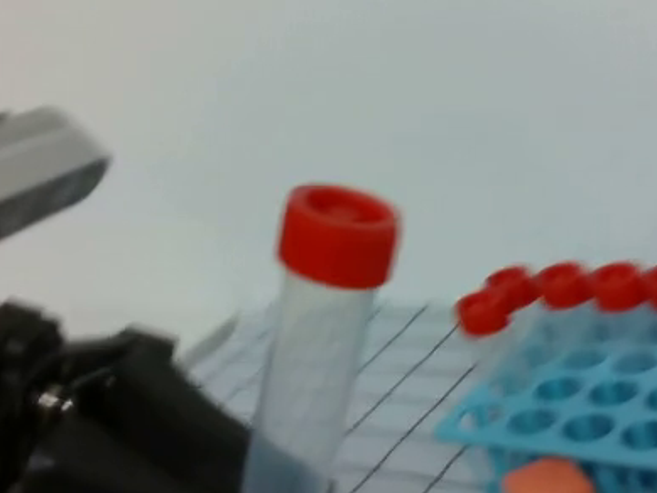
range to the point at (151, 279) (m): 1.003
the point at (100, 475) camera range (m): 0.286
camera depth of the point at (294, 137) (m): 0.806
